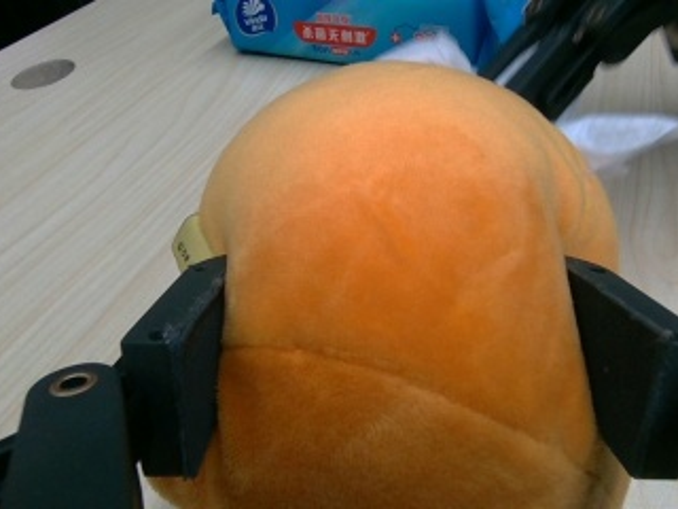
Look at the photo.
Input: Looking at this photo, what's the depth of the toy @ (401, 276)? (in mm) A rough figure will do. Leave out the unit.
Output: 69
Input: What depth would a depth sensor at the camera report for the point at (280, 300)? (in mm) A rough figure will do. Leave out the unit.
Output: 72
Input: Checking: how far is the point at (363, 310) from my camera right now? (in mm) A rough figure will do. Leave out the unit.
Output: 68
Input: what depth is the point at (475, 236) at
(in mm) A rough figure will do. Leave out the unit.
Output: 72
Input: How far into the scene is the point at (615, 401), counting from the camera? (in mm) A rough figure will do. Leave out the unit.
Output: 71
Input: Less than 60 millimeters between the lens and the point at (265, 185)? True or false?
Output: false
Input: What distance is there between the point at (475, 236) and the point at (265, 185)? (in mm) A rough figure will do. Leave out the unit.
Output: 37
Input: depth from camera for the point at (282, 327)
(in mm) A rough figure will do. Leave out the unit.
Output: 71
